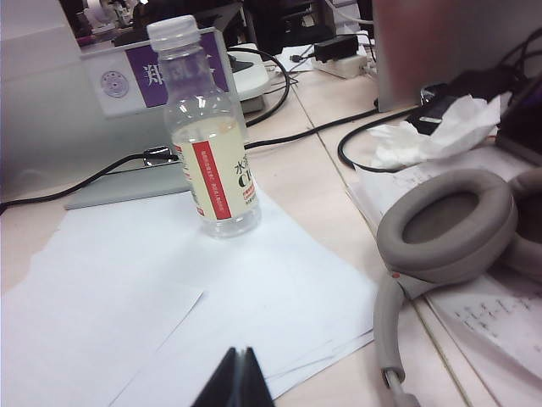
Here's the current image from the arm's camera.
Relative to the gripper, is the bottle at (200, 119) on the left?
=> Yes
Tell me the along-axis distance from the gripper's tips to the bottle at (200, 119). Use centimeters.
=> 25.8
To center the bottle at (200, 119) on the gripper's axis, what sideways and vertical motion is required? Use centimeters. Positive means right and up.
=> [-6.2, -3.1]
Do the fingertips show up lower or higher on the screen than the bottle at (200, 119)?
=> Lower
